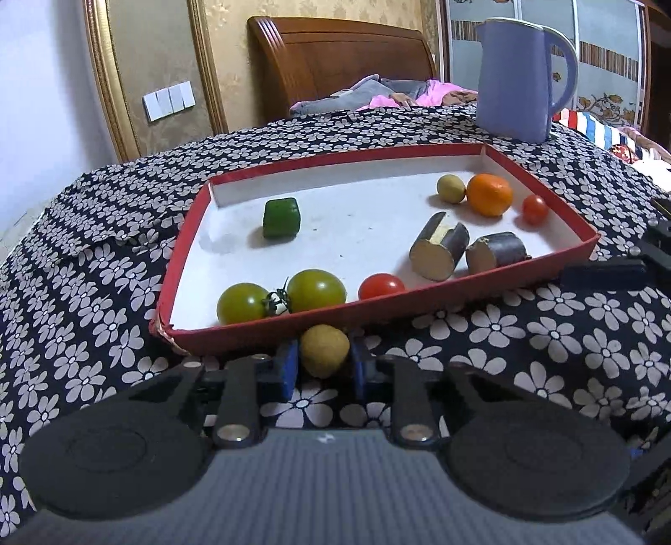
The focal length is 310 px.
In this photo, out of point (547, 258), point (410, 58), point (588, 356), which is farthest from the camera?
point (410, 58)

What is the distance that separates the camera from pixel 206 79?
859mm

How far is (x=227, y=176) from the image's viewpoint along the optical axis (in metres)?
0.290

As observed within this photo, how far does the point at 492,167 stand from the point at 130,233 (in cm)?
40.0

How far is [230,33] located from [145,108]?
1.515ft

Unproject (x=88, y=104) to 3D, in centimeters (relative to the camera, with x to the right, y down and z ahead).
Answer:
(-71.1, -48.9, 63.8)

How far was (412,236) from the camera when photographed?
243mm

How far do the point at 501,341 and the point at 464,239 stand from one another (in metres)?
0.074

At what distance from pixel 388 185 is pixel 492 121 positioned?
1.098ft

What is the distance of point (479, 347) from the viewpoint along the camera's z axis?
0.511 ft

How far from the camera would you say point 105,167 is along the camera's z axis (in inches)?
20.81

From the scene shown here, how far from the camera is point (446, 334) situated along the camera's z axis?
0.558 ft

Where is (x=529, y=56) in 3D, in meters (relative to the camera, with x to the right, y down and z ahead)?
(0.349, -0.360, 0.355)

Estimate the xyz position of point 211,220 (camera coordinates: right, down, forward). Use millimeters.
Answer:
(-108, -45, 281)

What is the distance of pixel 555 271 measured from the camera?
7.10 inches

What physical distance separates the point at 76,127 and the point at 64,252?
656 millimetres

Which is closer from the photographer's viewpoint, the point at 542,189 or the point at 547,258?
the point at 547,258

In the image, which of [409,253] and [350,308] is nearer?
[350,308]

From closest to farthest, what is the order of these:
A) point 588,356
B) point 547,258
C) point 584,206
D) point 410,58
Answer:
point 588,356, point 547,258, point 584,206, point 410,58

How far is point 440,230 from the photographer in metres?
0.192

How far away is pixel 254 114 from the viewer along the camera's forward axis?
1.114 m

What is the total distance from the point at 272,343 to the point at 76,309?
0.662ft

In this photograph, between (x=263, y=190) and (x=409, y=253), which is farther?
(x=263, y=190)
